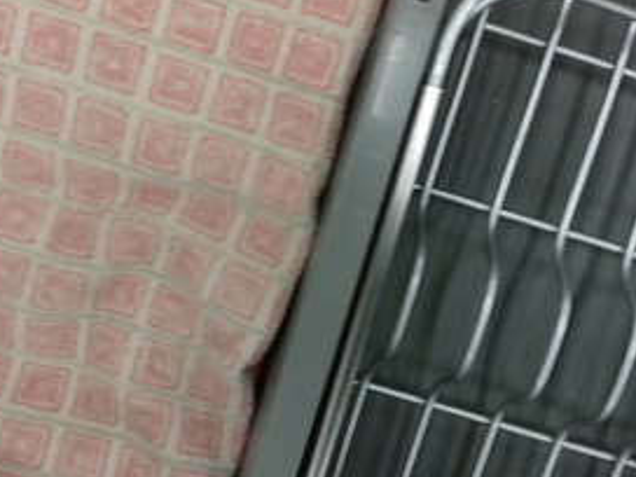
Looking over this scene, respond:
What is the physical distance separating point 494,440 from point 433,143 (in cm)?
14.5

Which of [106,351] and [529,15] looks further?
[529,15]

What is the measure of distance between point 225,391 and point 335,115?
111 millimetres

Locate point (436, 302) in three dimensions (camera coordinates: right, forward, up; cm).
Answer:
(5.5, 33.5, -3.0)

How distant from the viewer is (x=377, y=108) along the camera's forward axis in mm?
235

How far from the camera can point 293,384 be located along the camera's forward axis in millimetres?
246

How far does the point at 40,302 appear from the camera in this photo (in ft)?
0.86

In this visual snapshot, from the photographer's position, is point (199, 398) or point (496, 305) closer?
point (199, 398)

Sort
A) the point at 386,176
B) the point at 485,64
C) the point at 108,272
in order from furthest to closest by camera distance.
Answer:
the point at 485,64, the point at 108,272, the point at 386,176

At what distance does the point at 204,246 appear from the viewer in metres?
0.26

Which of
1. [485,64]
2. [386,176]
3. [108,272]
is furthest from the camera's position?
[485,64]

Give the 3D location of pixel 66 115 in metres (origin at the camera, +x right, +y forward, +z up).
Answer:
(-0.089, 0.254, 0.043)

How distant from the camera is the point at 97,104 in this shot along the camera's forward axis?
253 millimetres

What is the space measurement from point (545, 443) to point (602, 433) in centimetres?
2.7

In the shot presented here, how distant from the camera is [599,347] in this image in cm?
34.0

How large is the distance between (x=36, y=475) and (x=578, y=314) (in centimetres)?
24.6

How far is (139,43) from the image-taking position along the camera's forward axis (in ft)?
0.83

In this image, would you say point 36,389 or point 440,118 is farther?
point 440,118

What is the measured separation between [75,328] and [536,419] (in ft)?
0.71

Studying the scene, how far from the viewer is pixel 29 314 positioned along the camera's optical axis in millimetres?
265

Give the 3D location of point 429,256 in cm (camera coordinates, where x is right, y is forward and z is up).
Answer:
(5.2, 33.2, -0.8)

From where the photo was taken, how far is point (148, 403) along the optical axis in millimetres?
267

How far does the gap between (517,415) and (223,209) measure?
0.18 metres
